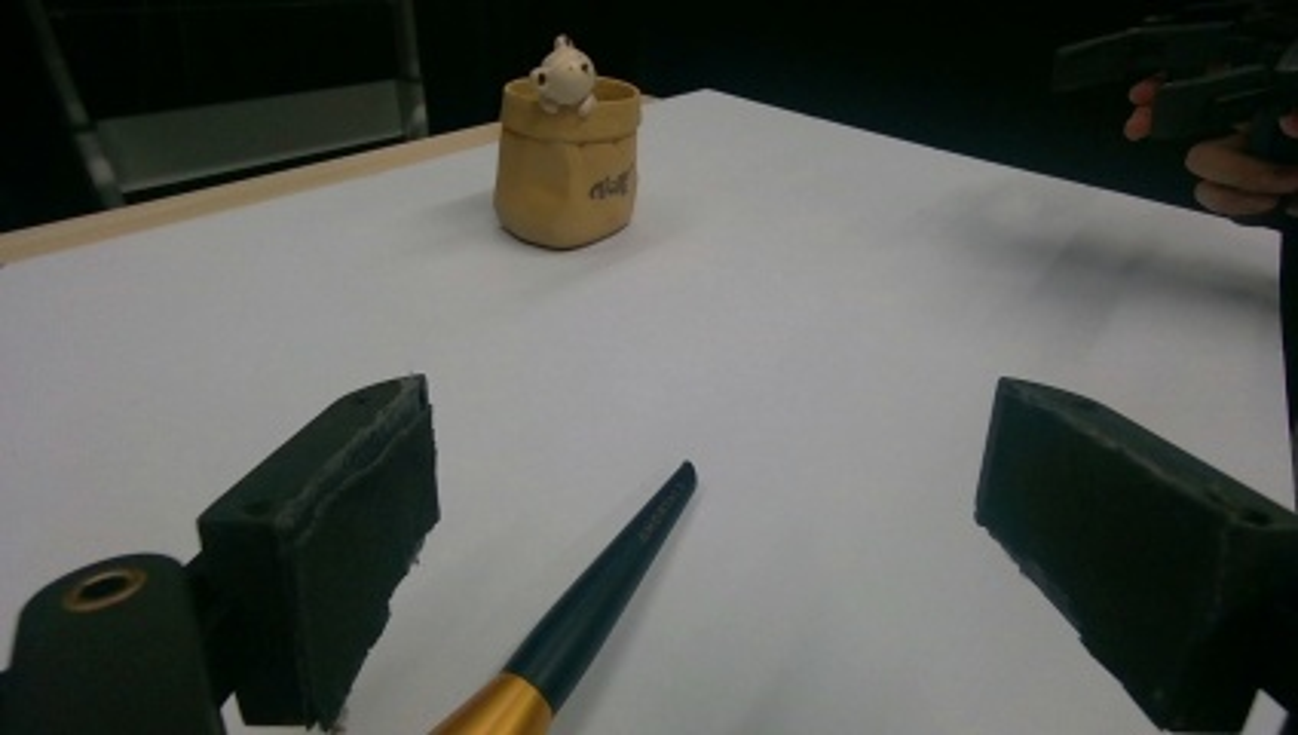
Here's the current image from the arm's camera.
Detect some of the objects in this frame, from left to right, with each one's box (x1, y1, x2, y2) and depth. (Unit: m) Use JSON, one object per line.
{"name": "yellow sack-shaped pot", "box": [493, 77, 640, 248], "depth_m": 0.349}
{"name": "small white animal figurine", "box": [530, 34, 597, 116], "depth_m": 0.317}

